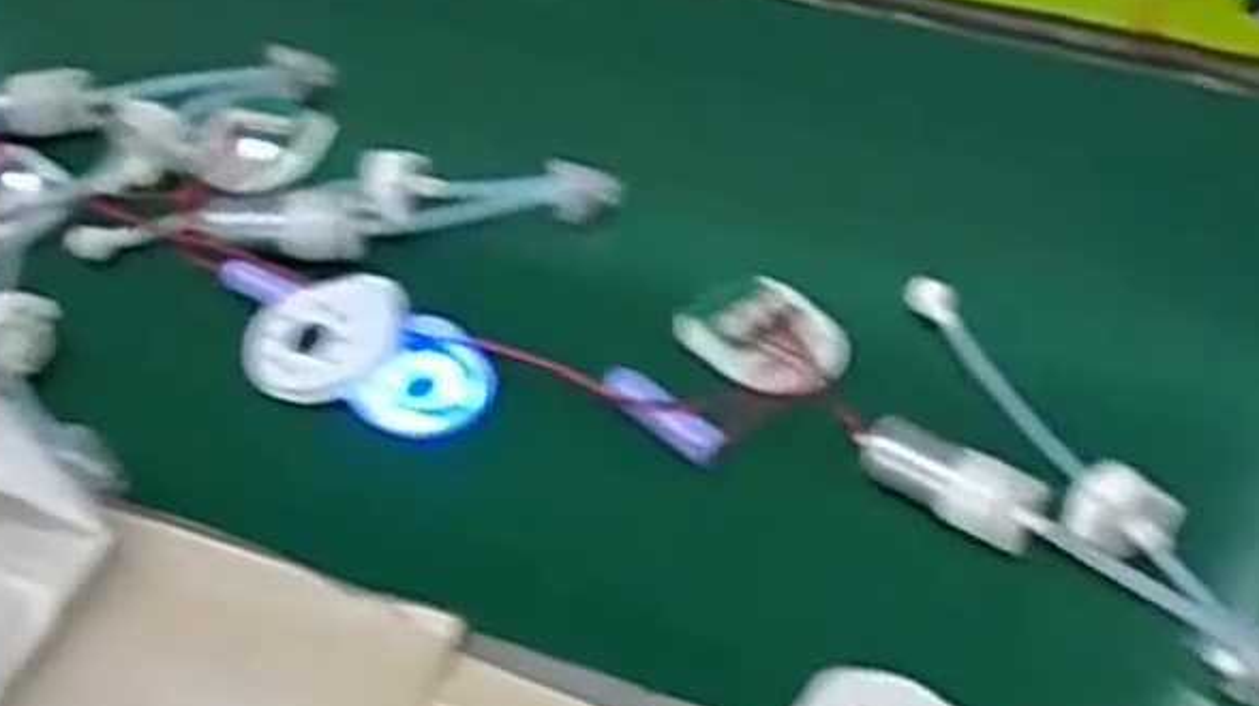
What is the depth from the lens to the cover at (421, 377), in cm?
61.8
